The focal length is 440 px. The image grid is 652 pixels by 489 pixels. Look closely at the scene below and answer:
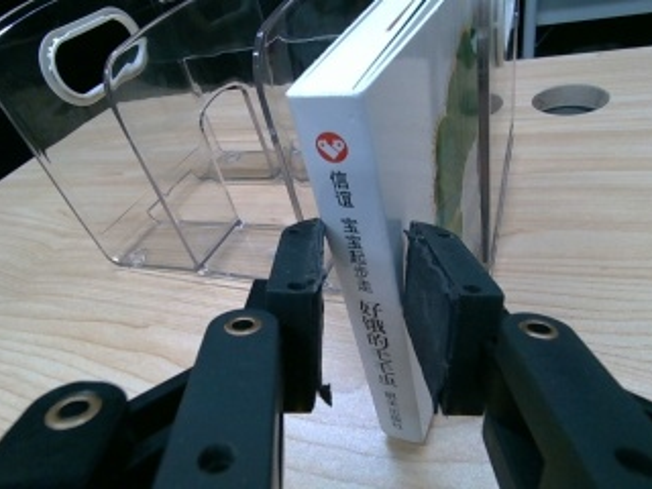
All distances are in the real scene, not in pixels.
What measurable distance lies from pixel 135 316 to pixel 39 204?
0.231m

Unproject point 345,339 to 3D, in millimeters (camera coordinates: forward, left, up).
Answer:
(205, -9, -44)

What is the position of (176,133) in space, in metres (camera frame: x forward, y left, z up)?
(0.235, 0.079, 0.059)

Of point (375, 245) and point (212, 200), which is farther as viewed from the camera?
point (212, 200)

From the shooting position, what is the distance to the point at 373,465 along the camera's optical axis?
0.159 metres

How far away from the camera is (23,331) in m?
0.269

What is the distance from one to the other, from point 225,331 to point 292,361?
0.60 inches

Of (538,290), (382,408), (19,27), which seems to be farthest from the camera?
(19,27)

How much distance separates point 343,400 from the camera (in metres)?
0.182

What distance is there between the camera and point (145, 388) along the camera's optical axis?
0.694 ft

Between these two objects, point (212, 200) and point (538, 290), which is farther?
point (212, 200)

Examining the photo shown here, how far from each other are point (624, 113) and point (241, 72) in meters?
0.253

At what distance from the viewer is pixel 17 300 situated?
0.296 meters

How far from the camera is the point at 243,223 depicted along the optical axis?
30.1 centimetres

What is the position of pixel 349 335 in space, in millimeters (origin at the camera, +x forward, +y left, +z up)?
(206, -11, -42)

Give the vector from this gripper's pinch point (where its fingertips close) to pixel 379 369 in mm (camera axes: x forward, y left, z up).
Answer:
(23, -7, -32)

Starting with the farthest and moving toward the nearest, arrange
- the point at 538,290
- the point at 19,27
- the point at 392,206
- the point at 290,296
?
the point at 19,27
the point at 538,290
the point at 392,206
the point at 290,296

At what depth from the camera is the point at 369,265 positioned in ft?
0.337

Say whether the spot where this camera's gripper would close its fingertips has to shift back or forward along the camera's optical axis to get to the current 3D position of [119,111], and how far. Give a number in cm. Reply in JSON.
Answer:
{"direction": "forward", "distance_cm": 8.8}

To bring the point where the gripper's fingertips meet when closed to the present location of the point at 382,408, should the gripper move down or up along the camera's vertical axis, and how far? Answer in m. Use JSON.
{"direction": "down", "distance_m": 0.051}

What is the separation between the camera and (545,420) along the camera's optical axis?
0.184 ft

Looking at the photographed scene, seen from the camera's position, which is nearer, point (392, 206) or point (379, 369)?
point (392, 206)

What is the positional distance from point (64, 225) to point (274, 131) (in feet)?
0.895

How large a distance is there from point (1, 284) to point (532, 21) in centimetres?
170.2

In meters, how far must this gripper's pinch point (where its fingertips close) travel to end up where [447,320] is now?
0.039

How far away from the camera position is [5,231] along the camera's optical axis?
1.252 ft

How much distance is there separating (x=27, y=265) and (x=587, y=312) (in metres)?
0.360
